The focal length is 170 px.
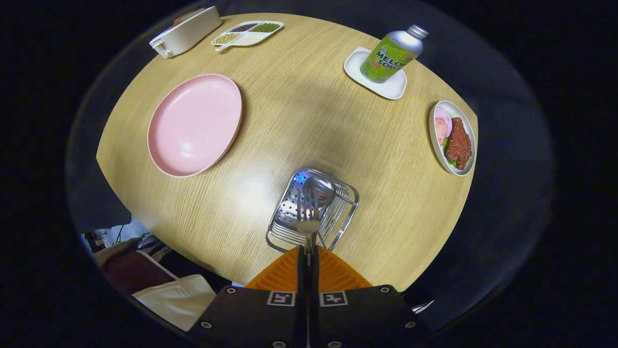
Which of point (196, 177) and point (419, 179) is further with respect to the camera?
point (419, 179)

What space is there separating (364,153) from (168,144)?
357 mm

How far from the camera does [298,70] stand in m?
0.255

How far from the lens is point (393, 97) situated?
264mm

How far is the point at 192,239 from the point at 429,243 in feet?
1.666

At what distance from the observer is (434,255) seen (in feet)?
0.938

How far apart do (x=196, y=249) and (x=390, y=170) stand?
15.74 inches

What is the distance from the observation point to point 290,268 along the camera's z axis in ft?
0.313

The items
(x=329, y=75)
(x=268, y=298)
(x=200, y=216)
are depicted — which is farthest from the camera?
(x=329, y=75)

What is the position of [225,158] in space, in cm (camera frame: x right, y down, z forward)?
(-13.4, -2.9, 24.5)

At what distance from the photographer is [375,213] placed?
267 millimetres

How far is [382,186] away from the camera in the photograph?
0.887ft

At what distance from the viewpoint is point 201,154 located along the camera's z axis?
0.768ft

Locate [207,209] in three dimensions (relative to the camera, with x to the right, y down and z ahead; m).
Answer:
(-0.172, 0.067, 0.238)

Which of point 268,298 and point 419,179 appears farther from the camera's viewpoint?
point 419,179

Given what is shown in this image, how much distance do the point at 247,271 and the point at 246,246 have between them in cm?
6.4

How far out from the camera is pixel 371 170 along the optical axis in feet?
0.881
